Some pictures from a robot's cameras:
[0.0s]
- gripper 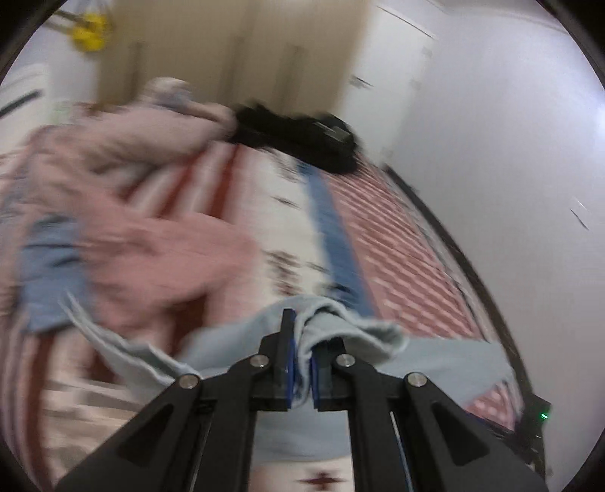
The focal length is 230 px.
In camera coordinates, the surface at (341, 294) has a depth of 43 cm.
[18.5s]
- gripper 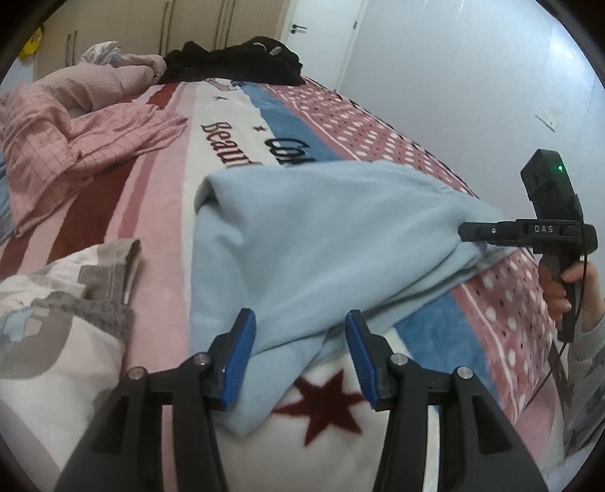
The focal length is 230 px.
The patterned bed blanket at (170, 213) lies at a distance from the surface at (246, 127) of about 24 cm.
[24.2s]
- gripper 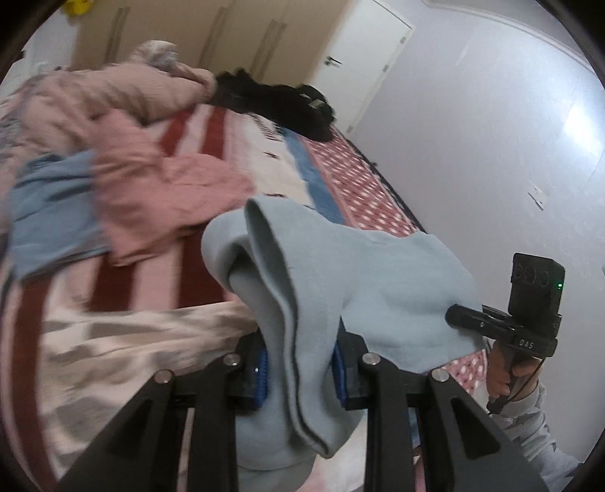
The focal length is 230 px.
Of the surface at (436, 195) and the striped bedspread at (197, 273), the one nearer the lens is the striped bedspread at (197, 273).
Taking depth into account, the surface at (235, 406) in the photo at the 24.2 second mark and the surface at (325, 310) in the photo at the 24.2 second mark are 5 cm apart.
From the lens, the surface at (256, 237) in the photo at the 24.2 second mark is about 10 cm away.
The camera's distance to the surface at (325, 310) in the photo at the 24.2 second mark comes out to 9 cm.
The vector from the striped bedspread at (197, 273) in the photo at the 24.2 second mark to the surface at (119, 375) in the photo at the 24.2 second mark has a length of 18 cm.
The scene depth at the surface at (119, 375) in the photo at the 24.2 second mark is 14 cm.
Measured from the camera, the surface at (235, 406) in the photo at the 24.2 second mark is 6 cm away.
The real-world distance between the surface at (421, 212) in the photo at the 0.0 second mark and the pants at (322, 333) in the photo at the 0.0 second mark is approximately 237 cm.
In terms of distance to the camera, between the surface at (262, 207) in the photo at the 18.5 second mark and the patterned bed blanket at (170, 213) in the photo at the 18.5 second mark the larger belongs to the patterned bed blanket at (170, 213) in the photo at the 18.5 second mark.
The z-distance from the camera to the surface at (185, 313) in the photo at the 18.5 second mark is 13 cm.
